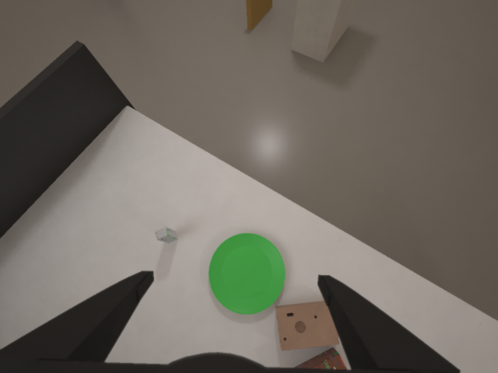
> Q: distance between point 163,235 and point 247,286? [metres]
0.177 m.
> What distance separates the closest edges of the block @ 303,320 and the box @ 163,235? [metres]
0.220 m.
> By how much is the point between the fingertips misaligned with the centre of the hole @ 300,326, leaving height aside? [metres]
0.113 m.
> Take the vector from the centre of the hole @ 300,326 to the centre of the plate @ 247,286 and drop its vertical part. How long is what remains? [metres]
0.122 m.
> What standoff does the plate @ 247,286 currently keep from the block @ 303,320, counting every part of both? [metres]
0.007 m.
